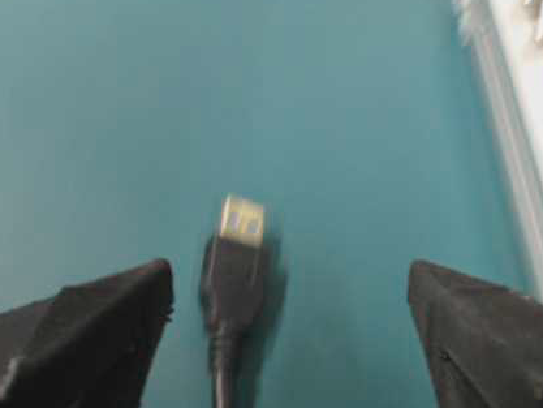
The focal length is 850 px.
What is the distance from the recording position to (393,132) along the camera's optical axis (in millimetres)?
258

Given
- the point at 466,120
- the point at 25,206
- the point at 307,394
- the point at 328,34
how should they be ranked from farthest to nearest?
the point at 328,34 > the point at 466,120 > the point at 25,206 > the point at 307,394

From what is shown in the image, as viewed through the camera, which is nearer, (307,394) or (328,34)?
(307,394)

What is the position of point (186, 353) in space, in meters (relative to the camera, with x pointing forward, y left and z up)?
(0.204, 0.020, -0.036)

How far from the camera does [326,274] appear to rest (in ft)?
0.725

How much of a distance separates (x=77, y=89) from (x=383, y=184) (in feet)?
0.331

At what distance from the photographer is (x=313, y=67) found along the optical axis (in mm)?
278

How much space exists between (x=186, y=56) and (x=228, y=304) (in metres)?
0.107

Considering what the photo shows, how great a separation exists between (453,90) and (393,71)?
21 mm

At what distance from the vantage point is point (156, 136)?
0.255 metres

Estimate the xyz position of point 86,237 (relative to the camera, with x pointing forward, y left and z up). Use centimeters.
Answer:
(22.8, 5.0, -0.9)

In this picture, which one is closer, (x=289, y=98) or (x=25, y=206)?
(x=25, y=206)

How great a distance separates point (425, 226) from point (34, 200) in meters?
0.109

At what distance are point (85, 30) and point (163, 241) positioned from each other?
0.098 meters

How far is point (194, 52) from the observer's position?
0.926ft

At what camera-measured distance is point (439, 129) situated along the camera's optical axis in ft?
0.851

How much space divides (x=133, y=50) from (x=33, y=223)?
0.256ft

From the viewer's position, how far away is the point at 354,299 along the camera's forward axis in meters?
0.216

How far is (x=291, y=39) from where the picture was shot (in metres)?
0.287

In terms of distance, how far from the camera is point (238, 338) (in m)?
0.201

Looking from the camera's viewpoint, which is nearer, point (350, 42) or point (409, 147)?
point (409, 147)

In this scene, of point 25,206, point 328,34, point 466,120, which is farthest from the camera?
point 328,34

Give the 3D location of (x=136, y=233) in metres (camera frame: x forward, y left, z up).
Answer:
(0.229, 0.036, -0.008)
